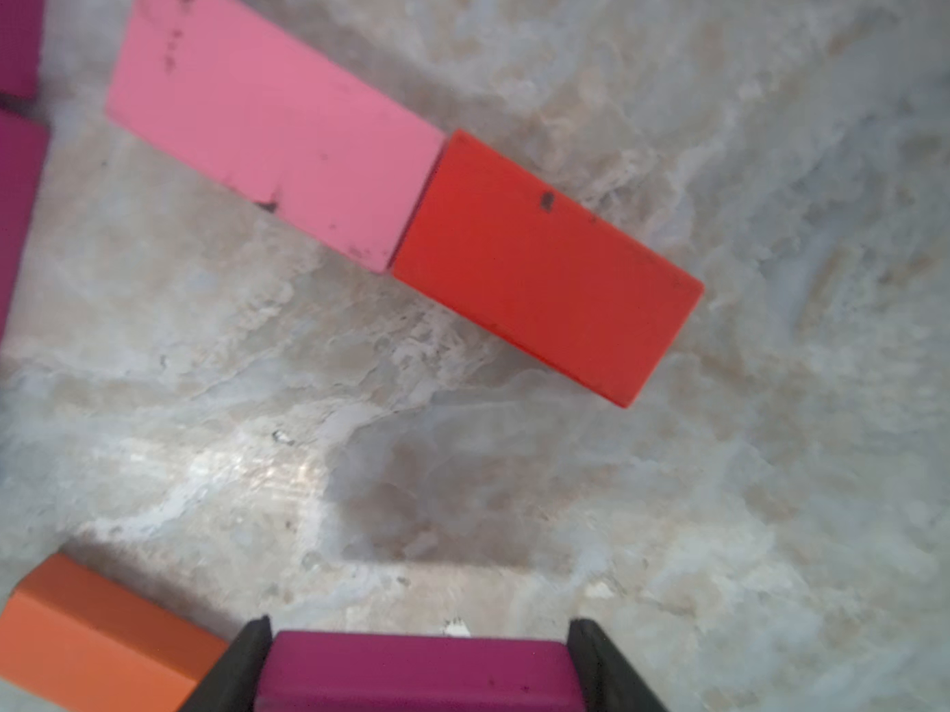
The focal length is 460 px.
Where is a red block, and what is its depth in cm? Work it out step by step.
Position in the image: (507, 251)
Edge pixels: (422, 199), (664, 352)
Size in the image = √((664 − 422)² + (352 − 199)²) = 286 px
Physical size ≈ 6.2 cm
Distance from the camera = focal length × physical size ÷ size in the image = 460 × 6.2 ÷ 286 = 10.0 cm
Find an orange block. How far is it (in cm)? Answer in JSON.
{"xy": [96, 650], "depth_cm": 12.3}
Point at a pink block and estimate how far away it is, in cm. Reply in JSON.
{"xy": [224, 91], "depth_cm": 9.1}
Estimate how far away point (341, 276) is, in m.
0.113
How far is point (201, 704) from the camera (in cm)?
7.1
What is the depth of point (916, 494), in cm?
13.1
